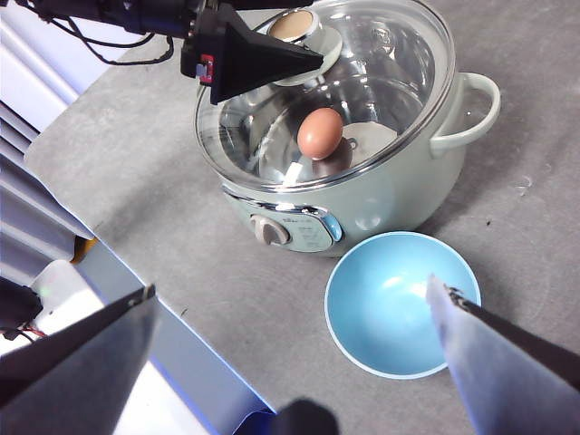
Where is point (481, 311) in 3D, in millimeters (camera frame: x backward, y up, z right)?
(-112, -26, 50)

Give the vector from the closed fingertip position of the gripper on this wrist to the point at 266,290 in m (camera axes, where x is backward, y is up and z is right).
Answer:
(-0.299, -0.053, -0.032)

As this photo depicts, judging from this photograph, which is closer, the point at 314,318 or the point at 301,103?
the point at 314,318

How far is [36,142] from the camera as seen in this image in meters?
0.758

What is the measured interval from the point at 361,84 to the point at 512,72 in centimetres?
17.8

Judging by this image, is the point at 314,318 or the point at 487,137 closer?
the point at 314,318

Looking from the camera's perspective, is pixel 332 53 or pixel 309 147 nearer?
pixel 332 53

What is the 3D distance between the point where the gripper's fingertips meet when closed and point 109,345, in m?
0.057

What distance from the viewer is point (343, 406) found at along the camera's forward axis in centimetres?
34.8

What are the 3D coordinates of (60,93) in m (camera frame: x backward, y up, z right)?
(-1.432, 0.428, -0.827)

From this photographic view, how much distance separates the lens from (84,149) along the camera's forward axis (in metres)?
0.692

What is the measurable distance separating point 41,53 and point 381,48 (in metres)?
1.349

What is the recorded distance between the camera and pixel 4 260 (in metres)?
1.449

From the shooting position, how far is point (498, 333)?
0.323 ft

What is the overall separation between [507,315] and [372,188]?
6.29 inches

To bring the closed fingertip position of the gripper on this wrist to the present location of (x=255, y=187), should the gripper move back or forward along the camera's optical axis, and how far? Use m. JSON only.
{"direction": "forward", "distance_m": 0.200}

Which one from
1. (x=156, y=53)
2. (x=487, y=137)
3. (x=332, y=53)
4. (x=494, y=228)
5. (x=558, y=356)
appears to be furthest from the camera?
(x=156, y=53)

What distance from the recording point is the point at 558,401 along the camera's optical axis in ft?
0.261

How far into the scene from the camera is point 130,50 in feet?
2.718

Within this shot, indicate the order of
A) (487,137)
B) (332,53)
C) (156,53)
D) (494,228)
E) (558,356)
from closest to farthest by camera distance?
(558,356), (332,53), (494,228), (487,137), (156,53)

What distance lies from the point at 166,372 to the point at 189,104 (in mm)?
412

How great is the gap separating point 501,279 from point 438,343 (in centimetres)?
8.4

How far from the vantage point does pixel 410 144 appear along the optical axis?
0.991 ft

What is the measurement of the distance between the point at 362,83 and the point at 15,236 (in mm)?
1540

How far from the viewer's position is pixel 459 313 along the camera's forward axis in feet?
0.373

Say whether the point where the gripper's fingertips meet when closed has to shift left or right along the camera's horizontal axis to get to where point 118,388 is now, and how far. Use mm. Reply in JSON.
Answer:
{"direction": "left", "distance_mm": 46}

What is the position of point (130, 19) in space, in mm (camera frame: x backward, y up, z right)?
(-301, 145, -122)
